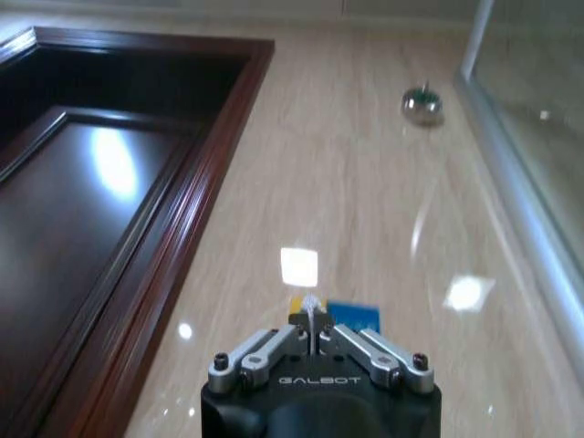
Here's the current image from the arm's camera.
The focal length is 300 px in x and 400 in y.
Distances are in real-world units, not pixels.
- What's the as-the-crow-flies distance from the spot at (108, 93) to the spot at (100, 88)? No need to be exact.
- Roughly 0.02 meters in a straight line.
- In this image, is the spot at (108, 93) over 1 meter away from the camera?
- nope
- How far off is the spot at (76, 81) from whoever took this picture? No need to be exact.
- It's roughly 0.66 meters from the lens.
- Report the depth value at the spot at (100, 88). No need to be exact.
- The camera is 0.66 meters from the spot at (100, 88).
